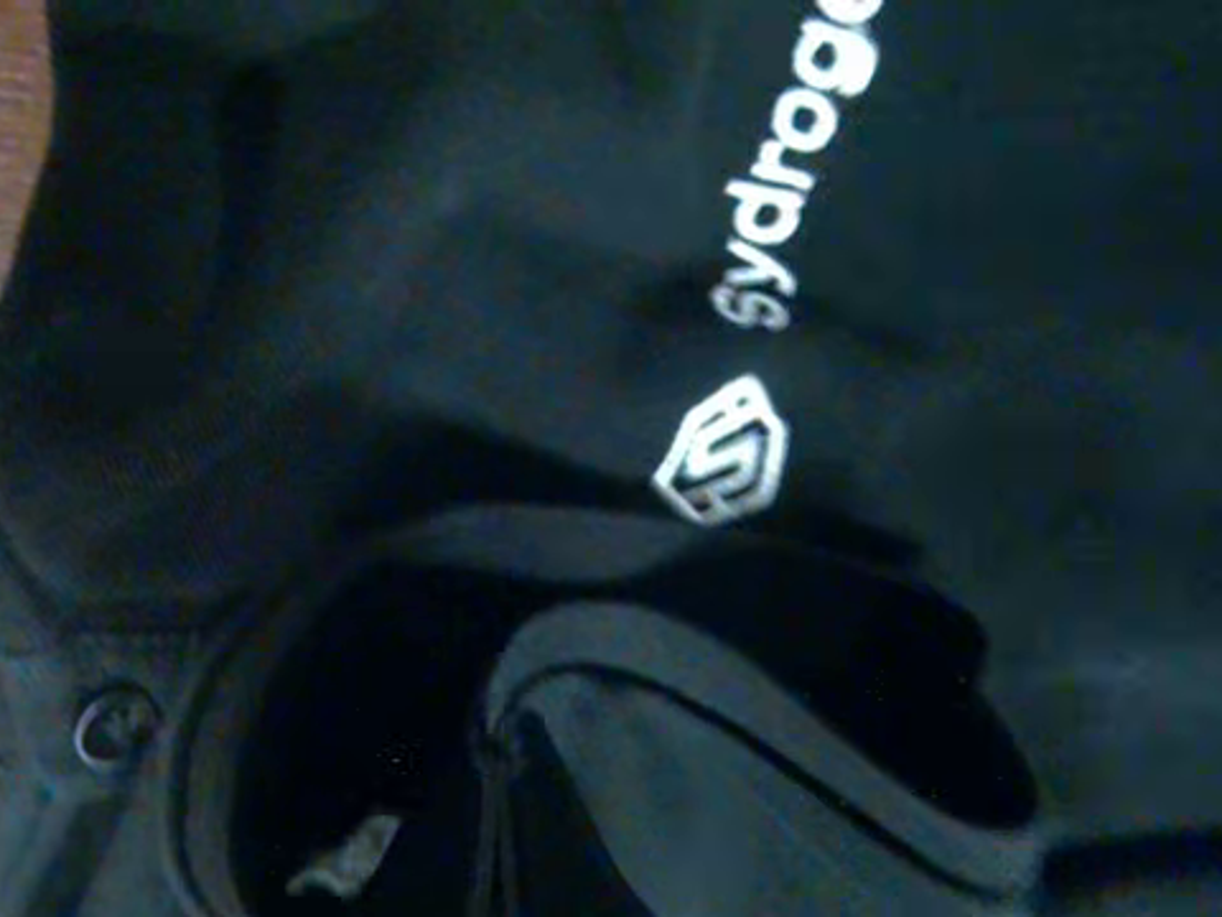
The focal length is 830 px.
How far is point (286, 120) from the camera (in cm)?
11.3
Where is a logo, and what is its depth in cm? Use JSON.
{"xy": [716, 480], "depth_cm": 12.7}
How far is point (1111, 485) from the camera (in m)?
0.14
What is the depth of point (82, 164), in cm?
11.3
